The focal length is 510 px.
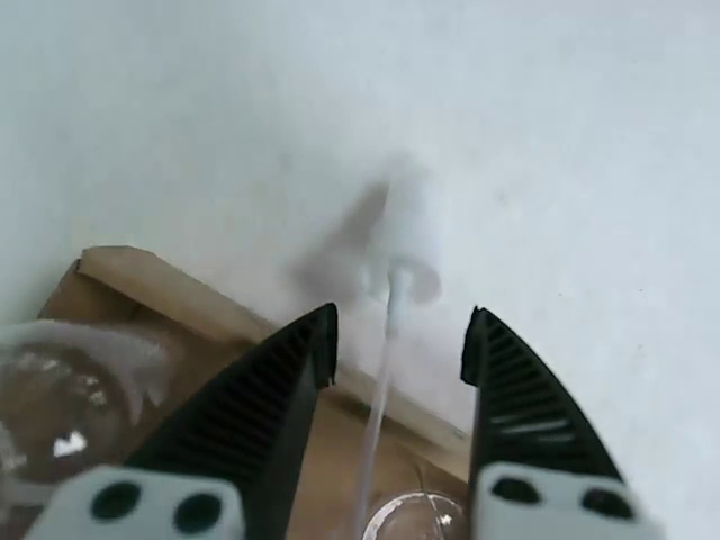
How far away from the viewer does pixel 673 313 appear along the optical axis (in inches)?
7.44

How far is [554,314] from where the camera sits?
0.186 meters

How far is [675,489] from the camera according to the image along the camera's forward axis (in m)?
0.184

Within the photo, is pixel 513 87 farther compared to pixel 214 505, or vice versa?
pixel 513 87

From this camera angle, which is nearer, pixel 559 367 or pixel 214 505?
pixel 214 505

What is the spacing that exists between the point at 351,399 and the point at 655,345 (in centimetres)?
12.0

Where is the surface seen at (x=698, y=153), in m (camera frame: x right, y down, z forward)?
(0.131, -0.042, 0.195)

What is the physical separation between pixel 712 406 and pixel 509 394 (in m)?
0.132

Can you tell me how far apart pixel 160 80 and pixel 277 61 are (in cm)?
4.3

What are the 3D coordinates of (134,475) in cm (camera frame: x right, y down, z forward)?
(-3.3, 3.2, 7.8)

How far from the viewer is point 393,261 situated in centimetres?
17.4

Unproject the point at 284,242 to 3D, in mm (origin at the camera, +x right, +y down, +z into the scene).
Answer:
(-25, -7, 181)

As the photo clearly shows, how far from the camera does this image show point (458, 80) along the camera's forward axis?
0.191 metres

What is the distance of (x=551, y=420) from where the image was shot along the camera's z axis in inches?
3.81

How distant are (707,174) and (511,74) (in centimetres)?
8.4

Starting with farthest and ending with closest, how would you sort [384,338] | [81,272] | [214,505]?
1. [384,338]
2. [81,272]
3. [214,505]

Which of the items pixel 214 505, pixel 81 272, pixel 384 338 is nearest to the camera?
pixel 214 505

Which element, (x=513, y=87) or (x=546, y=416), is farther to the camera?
(x=513, y=87)

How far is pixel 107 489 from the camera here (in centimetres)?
7.6

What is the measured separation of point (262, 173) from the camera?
0.183m

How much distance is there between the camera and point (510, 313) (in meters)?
0.185

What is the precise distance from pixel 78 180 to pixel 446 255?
13.3cm

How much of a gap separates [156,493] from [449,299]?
0.126m
